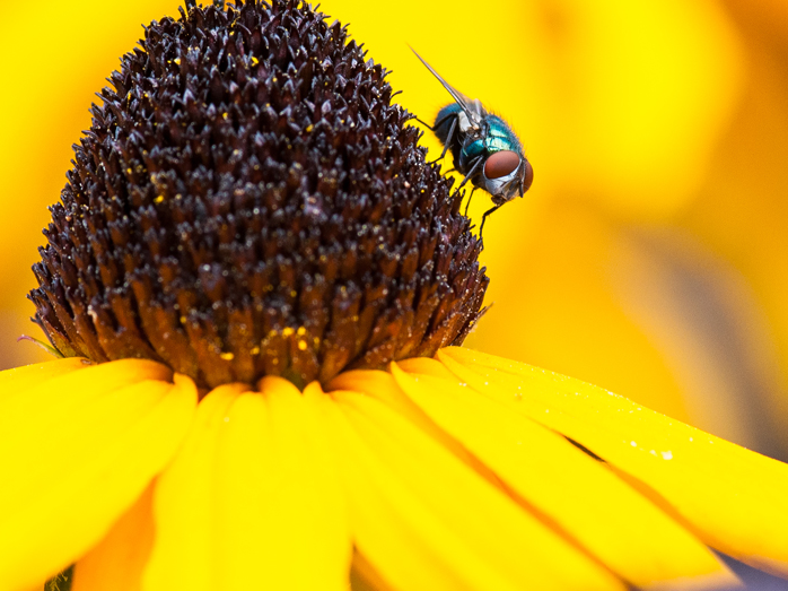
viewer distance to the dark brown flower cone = 7.3 cm
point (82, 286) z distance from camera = 7.5 cm
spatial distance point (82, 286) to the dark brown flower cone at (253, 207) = 0.8 cm
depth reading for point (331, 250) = 7.3 cm
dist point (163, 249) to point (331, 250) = 0.7 cm
